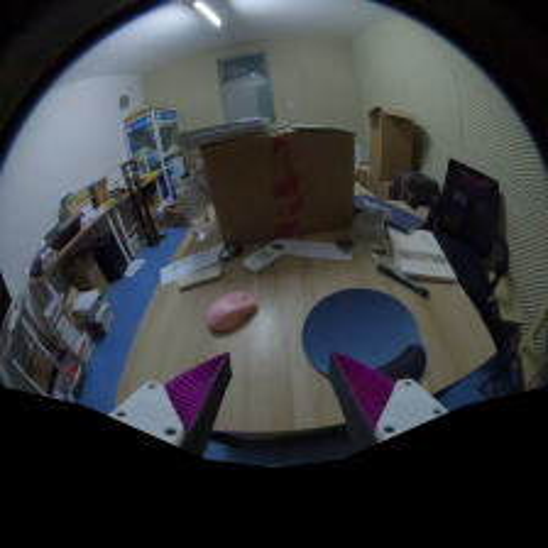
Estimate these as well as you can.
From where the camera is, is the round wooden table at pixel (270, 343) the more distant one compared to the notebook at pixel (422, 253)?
No
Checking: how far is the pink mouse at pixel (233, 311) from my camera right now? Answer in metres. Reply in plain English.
I'd say 0.398m.
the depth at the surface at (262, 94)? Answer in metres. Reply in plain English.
Estimated at 2.623m.
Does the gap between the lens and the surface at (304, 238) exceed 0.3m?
Yes
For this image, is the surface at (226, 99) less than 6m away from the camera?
Yes
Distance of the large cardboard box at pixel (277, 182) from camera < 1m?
Yes
